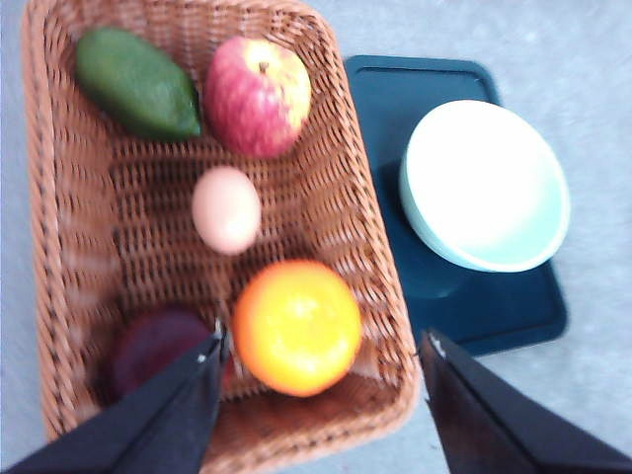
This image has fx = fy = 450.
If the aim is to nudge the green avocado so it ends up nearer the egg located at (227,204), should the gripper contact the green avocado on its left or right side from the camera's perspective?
left
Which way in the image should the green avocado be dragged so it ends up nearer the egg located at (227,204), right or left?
right
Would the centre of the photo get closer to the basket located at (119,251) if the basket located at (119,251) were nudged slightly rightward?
yes
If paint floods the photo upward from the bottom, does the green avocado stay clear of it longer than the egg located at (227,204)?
yes
